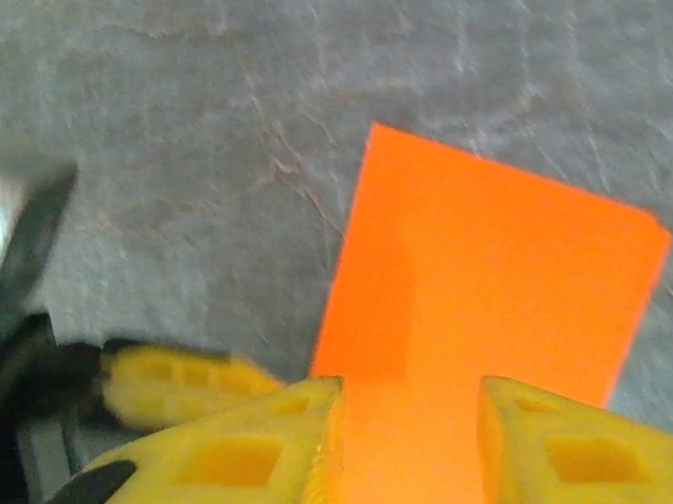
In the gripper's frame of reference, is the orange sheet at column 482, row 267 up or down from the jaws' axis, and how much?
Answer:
For the arm to point straight at the orange sheet at column 482, row 267, its up/down shift in gripper coordinates is 0.026 m down.
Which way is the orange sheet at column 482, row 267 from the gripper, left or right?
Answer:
Aligning the TCP with the orange sheet at column 482, row 267 requires a shift to the right.
